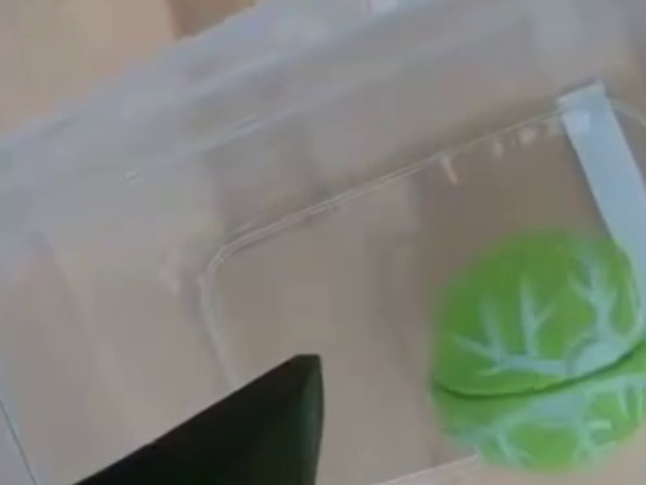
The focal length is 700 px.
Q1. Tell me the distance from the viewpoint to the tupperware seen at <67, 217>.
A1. The tupperware seen at <67, 217> sits about 8.0 inches away.

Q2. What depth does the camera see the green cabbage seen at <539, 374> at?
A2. The camera is 5.4 inches from the green cabbage seen at <539, 374>.

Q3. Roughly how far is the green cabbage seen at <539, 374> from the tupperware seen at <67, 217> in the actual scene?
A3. Best guess: 5.3 inches.

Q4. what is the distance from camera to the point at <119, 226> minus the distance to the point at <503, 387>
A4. The point at <119, 226> is 2.3 inches farther back.

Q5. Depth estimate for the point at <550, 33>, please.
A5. The camera is 6.3 inches from the point at <550, 33>.

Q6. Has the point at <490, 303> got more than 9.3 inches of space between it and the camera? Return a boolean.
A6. False

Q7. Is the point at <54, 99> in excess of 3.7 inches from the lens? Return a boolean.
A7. True

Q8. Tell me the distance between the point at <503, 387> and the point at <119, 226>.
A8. I get 4.4 inches.

